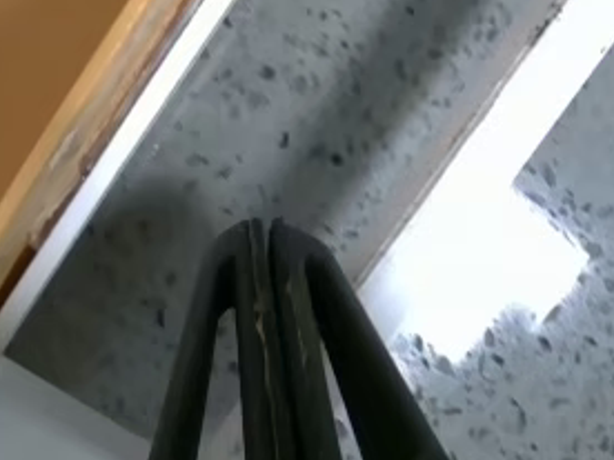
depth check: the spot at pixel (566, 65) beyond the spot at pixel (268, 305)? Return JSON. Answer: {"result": true}
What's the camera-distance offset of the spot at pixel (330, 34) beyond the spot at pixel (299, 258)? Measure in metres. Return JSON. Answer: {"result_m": 0.045}
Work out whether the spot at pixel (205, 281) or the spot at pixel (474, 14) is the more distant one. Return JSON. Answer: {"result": "spot at pixel (474, 14)"}
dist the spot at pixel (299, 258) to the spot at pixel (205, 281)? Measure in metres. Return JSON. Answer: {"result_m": 0.015}
